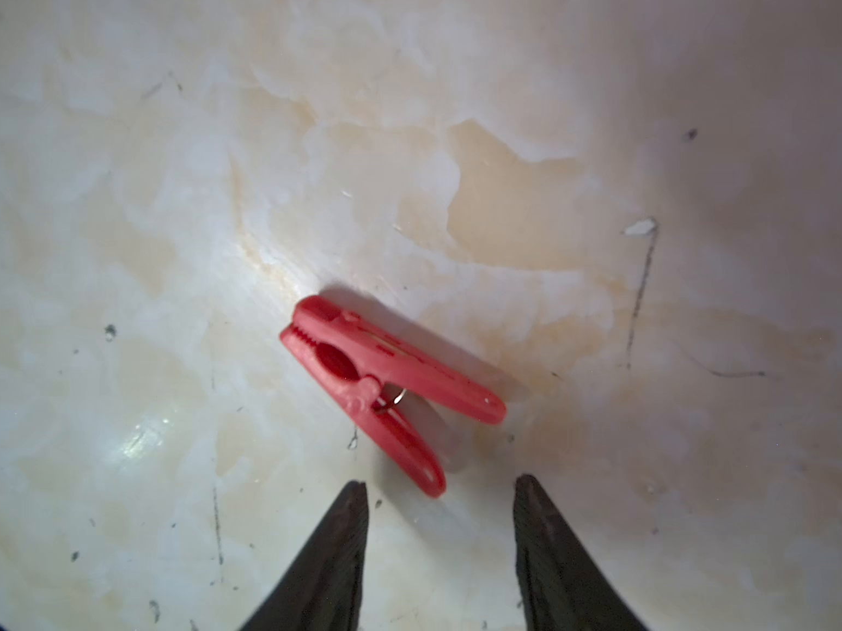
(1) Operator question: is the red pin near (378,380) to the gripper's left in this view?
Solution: Yep.
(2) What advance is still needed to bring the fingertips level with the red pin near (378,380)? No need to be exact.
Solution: It's 1 cm.
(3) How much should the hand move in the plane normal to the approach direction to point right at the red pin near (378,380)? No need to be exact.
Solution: Shift 2 cm left and 3 cm up.
